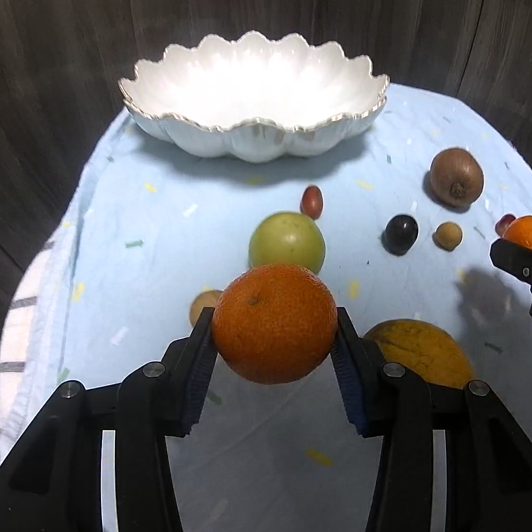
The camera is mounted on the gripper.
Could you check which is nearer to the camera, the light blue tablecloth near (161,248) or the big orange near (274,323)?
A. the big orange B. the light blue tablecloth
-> A. the big orange
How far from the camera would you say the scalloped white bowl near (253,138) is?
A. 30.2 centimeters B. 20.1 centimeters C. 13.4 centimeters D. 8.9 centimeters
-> B. 20.1 centimeters
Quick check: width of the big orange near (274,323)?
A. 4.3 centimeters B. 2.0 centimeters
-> A. 4.3 centimeters
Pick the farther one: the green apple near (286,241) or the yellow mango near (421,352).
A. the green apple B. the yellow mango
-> A. the green apple
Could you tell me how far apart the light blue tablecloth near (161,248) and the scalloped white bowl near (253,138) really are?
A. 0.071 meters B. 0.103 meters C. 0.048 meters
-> B. 0.103 meters
